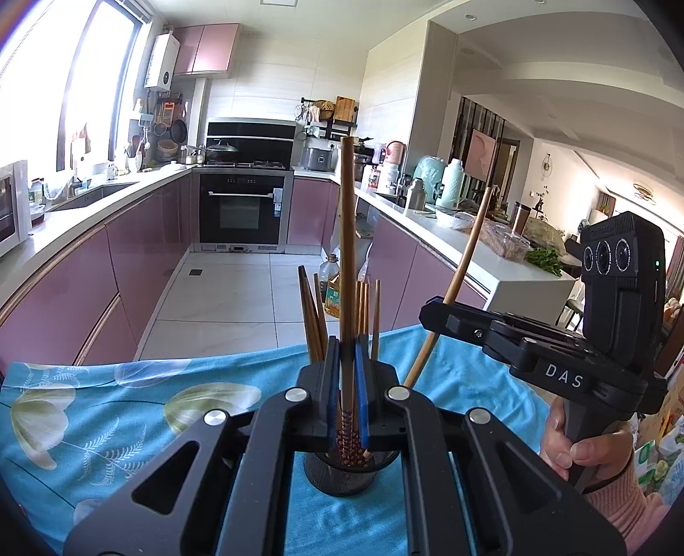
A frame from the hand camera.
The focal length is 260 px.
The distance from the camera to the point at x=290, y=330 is 154.2 centimeters.
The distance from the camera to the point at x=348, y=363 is 11.9 centimeters.
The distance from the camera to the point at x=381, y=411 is 7.6 centimeters.
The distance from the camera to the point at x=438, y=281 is 88.4 centimeters.
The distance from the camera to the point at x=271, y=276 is 208.3 centimeters.
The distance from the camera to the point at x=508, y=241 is 80.0 centimeters.
